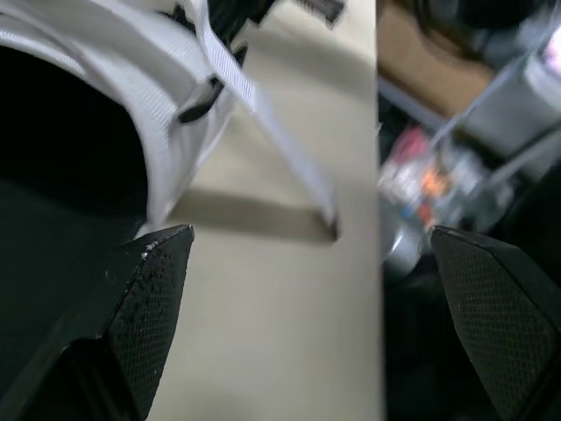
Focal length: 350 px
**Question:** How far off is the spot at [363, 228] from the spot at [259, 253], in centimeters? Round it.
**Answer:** It's about 8 cm.

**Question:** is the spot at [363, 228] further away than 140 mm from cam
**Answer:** yes

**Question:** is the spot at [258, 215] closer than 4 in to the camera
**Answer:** no

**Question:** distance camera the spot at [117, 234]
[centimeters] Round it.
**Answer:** The camera is 14 cm from the spot at [117, 234].

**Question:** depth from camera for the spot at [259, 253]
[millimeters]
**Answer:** It's about 174 mm away.

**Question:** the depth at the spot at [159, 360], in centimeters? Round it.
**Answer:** Somewhere near 8 cm.

